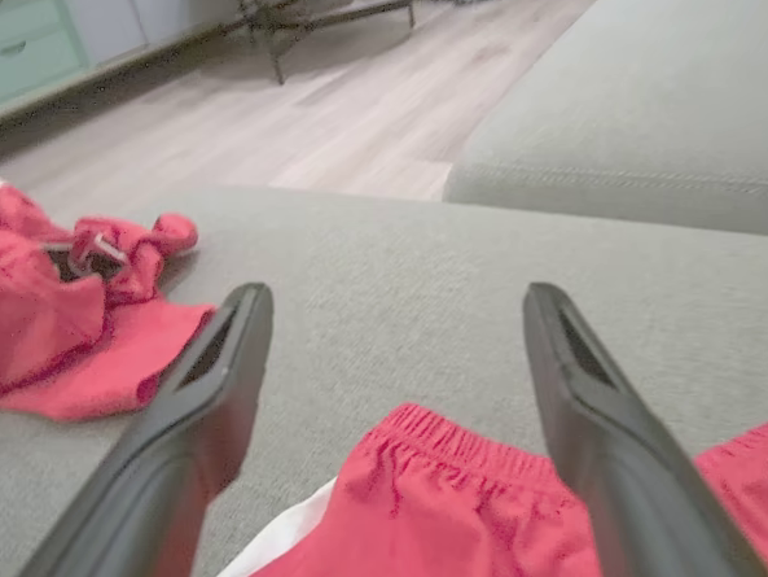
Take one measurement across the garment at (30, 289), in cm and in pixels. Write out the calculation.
Actual size ~ 12.1 cm
Edge pixels: (25, 410), (35, 205)
Size in pixels = sqrt((35 - 25)**2 + (410 - 205)**2) = 205 px
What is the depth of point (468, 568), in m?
0.19
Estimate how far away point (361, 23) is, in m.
2.77
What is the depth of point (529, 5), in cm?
253.0
